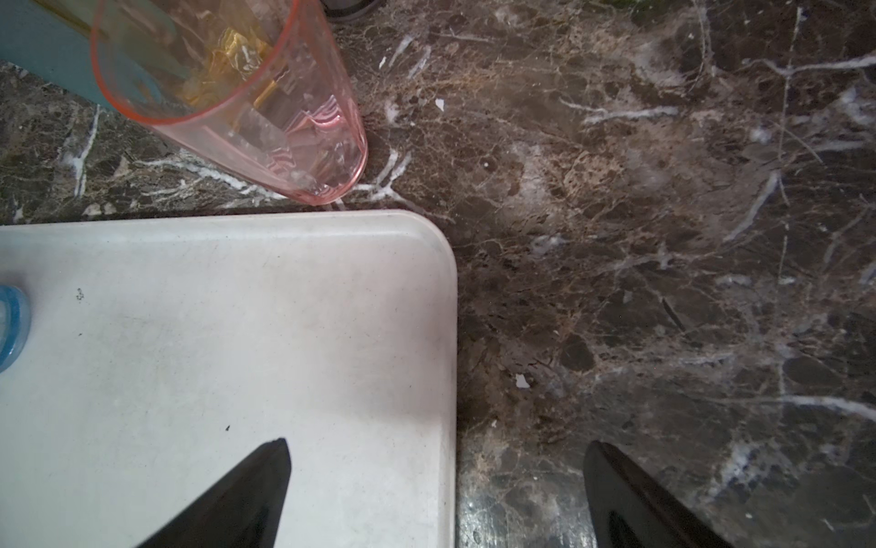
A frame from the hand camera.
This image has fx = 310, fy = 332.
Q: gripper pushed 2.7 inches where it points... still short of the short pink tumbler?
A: Yep.
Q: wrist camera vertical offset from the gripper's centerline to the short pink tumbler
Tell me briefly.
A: A correction of 4.2 inches up.
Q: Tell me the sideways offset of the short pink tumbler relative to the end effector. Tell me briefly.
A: Best guess: 4.2 inches left.
